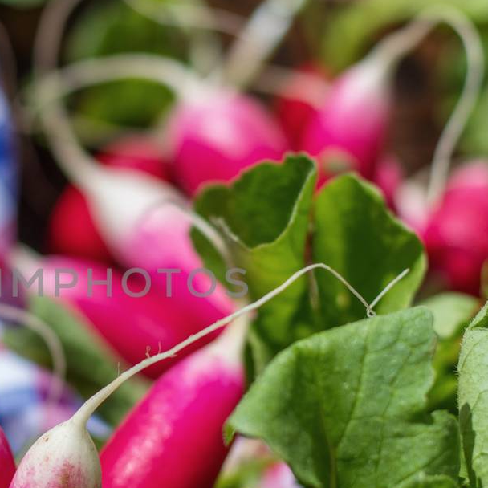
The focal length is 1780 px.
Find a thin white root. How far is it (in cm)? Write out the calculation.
Position in the image: (218, 325)
Edges: (72, 417), (408, 271)
Span in pixels = sqrt((408 - 72)^2 + (417 - 271)^2) = 366 px
Physical span: about 7.8 cm
Distance = focal length * physical span / span in pixels = 1780 * 7.8 / 366 = 37.9 cm
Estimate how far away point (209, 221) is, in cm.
45.2
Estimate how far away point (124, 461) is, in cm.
43.0
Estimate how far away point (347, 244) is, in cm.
43.7
